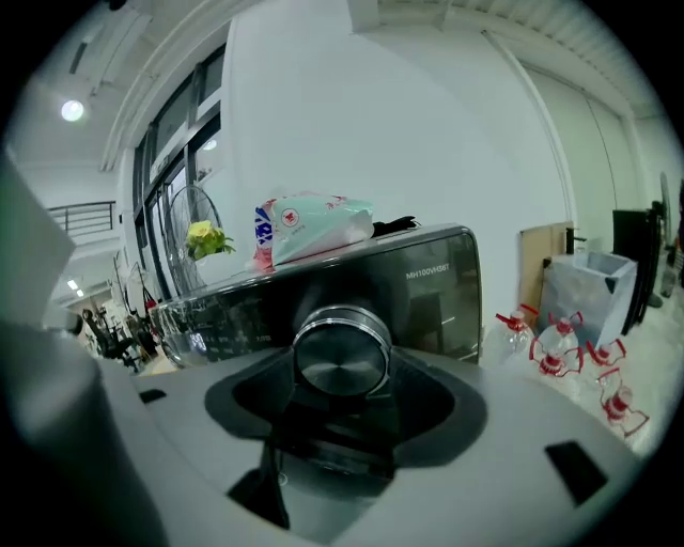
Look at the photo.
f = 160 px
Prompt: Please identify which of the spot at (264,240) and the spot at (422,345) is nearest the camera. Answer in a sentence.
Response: Of the spot at (264,240) and the spot at (422,345), the lower depth value goes to the spot at (422,345).

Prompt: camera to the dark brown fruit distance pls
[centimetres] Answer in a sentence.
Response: I don't see any dark brown fruit in this image.

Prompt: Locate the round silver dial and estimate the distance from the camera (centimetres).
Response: (342,354), 9.0 cm

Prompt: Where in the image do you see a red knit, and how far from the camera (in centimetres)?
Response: I can't answer that: there isn't a red knit in the photo.

